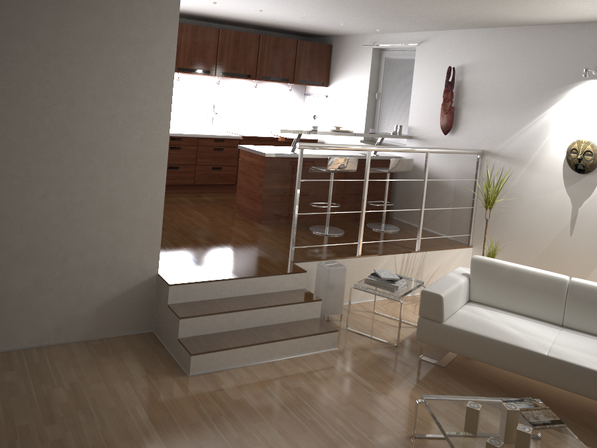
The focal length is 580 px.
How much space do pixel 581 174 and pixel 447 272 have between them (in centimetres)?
170

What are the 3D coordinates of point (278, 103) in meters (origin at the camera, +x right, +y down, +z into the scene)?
(-0.30, -1.86, 8.86)

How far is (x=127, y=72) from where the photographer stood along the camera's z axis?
4056 millimetres

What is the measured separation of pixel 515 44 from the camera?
5764 millimetres

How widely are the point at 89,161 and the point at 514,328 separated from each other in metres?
3.26

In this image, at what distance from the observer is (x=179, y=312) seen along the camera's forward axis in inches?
169

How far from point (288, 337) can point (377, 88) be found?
14.6 ft

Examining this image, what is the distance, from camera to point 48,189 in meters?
3.99

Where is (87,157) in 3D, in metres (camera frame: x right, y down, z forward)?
(-1.49, -0.46, 4.07)

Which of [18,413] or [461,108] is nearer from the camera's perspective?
[18,413]

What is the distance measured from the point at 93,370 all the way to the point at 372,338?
2173 millimetres

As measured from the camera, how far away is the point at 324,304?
5.15 meters

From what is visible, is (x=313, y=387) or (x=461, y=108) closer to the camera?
(x=313, y=387)

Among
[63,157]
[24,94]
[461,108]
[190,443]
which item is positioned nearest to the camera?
[190,443]

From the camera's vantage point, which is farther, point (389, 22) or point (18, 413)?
point (389, 22)

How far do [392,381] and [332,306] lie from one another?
1.02 meters

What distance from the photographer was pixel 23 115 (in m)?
3.78

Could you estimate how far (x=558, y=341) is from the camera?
424cm

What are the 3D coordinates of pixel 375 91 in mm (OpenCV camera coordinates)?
(1066, -1803, 7827)

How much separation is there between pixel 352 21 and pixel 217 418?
4579 millimetres

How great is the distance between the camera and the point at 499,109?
6000 millimetres

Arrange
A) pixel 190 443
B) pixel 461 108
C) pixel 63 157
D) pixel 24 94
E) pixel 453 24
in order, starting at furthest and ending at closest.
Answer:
1. pixel 461 108
2. pixel 453 24
3. pixel 63 157
4. pixel 24 94
5. pixel 190 443

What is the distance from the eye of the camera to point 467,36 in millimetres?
6270
